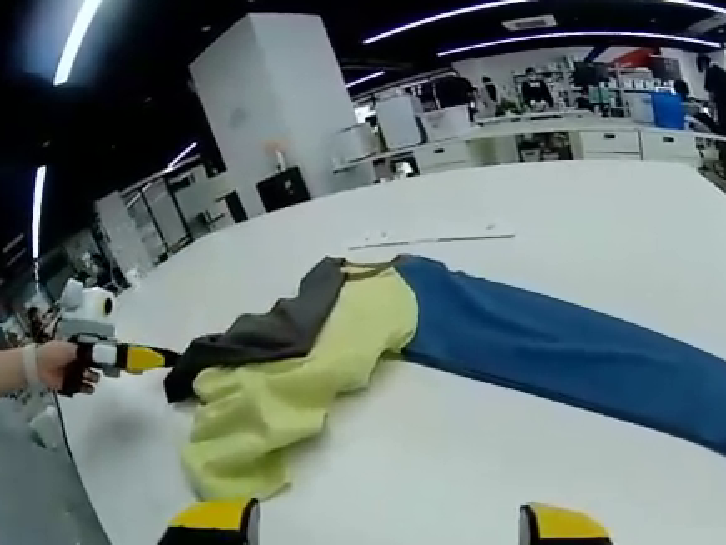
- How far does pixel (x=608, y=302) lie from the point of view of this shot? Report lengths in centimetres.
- The depth is 26.8cm.
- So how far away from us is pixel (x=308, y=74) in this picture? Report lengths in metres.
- Around 2.935m.
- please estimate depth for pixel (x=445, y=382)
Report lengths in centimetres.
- The depth is 25.6cm.
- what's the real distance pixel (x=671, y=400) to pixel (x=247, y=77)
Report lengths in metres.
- Roughly 3.400m.
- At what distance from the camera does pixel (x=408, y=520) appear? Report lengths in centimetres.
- It's about 15.9cm away.
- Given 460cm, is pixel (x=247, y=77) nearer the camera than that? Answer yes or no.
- yes
